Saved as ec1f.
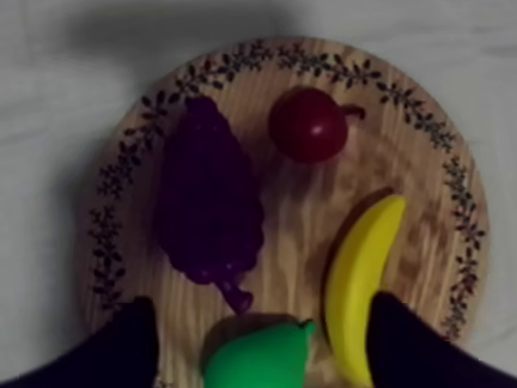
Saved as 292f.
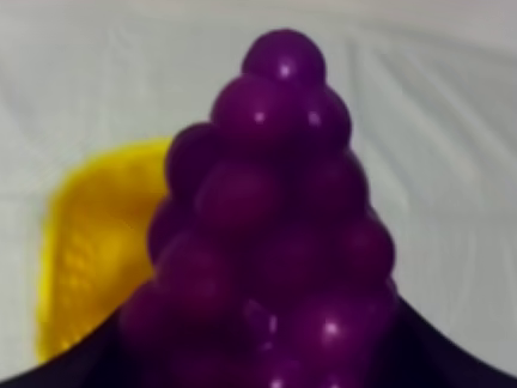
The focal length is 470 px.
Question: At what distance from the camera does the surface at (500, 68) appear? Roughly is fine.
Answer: 18 inches

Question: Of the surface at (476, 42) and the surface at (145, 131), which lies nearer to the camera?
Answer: the surface at (145, 131)

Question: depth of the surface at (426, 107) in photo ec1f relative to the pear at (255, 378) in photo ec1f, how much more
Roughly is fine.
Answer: 3 inches

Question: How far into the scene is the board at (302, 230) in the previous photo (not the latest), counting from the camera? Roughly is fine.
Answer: 13 inches

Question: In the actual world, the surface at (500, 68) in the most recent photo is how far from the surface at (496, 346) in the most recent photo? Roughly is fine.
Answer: 12 inches

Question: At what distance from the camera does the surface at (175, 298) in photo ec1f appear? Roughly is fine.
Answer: 12 inches

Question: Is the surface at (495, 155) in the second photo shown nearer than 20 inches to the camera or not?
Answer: yep

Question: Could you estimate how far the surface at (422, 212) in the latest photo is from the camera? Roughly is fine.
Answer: 16 inches

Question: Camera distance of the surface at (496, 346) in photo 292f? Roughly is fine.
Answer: 15 inches

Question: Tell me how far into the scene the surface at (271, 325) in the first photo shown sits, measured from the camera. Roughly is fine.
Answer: 12 inches

